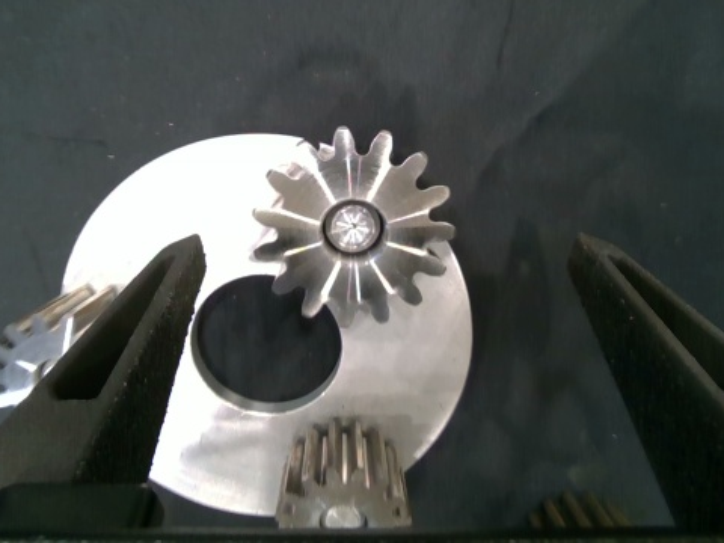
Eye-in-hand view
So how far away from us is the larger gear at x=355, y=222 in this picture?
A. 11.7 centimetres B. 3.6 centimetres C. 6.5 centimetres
A. 11.7 centimetres

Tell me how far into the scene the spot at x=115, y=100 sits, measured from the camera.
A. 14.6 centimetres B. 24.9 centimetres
A. 14.6 centimetres

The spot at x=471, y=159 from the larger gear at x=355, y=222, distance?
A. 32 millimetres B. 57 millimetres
B. 57 millimetres

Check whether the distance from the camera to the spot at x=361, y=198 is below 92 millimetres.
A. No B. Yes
A. No

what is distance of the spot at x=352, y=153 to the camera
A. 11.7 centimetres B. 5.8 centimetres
A. 11.7 centimetres

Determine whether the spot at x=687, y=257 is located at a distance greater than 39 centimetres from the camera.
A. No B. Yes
A. No

